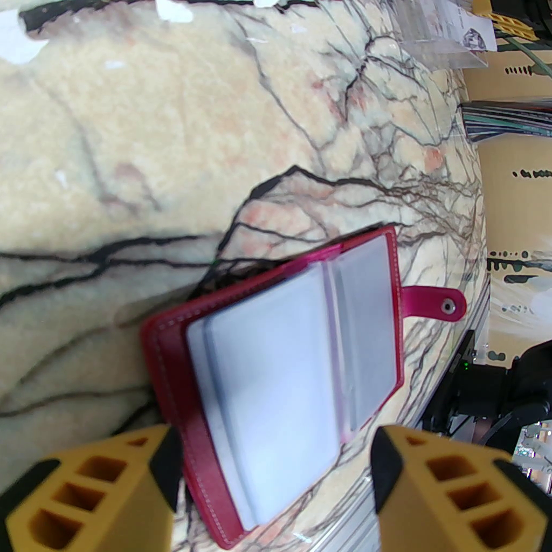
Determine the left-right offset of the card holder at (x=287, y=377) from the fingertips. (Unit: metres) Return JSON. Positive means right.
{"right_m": 0.010}
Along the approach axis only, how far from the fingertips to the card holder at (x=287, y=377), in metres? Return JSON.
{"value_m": 0.031}
